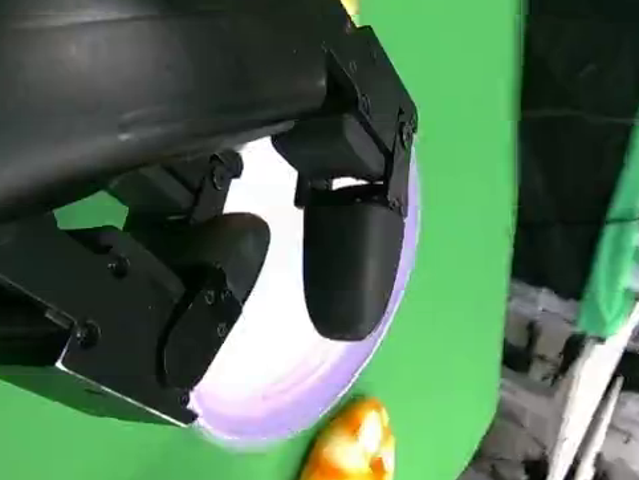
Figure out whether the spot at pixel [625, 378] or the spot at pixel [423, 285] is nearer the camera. The spot at pixel [423, 285].
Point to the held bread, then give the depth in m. I don't see the held bread anywhere in the frame.
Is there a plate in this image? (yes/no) Yes.
